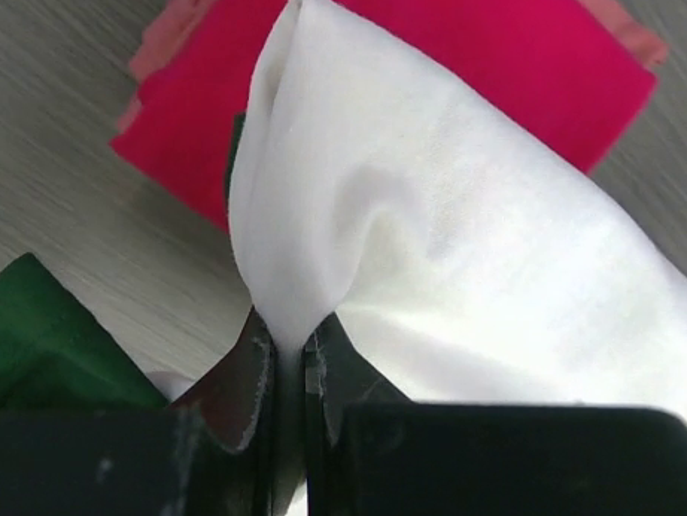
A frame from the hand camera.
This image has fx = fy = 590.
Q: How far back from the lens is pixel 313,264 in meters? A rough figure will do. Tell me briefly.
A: Measured from the camera, pixel 313,264 is 0.13 m away.
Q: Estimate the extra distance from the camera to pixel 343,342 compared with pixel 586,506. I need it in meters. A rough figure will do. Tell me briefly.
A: Pixel 343,342 sits deeper in the scene than pixel 586,506, by 0.08 m.
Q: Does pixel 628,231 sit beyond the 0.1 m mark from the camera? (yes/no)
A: yes
